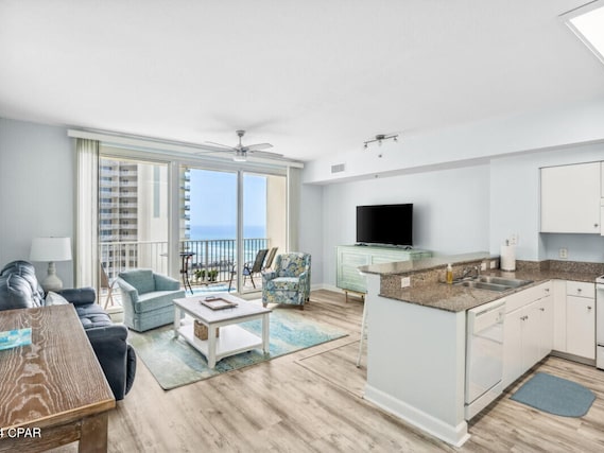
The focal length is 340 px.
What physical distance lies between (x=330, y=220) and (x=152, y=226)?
3.46m

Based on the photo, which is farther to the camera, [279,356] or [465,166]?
[465,166]

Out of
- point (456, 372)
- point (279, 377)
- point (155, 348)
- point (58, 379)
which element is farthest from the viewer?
point (155, 348)

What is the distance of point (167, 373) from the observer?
3113 mm

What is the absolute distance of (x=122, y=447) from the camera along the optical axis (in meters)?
2.11

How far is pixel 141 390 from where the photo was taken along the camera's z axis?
282 centimetres

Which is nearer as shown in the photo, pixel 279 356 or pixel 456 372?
pixel 456 372

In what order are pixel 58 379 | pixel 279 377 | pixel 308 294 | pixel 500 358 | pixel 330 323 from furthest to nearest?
pixel 308 294 > pixel 330 323 > pixel 279 377 > pixel 500 358 > pixel 58 379

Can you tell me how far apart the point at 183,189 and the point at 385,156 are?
3.22 m

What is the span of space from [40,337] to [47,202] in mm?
3329

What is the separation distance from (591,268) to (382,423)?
2.96 meters

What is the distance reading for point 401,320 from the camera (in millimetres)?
2448

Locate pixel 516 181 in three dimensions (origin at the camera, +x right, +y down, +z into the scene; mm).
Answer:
(2504, -521, 3969)

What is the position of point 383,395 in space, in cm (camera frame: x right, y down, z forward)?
(61, 127, 256)

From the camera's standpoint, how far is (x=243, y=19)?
2.04 meters

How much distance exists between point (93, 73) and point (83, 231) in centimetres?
233

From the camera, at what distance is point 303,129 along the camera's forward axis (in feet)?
14.4

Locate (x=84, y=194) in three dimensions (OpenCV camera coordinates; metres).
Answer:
(-2.79, -0.41, 4.39)

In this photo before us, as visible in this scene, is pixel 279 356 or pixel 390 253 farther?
pixel 390 253

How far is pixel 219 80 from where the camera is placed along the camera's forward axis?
9.50 feet

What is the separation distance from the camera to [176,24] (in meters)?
2.10

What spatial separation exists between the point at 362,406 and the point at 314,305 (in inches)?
125

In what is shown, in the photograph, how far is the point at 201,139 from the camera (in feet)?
16.1
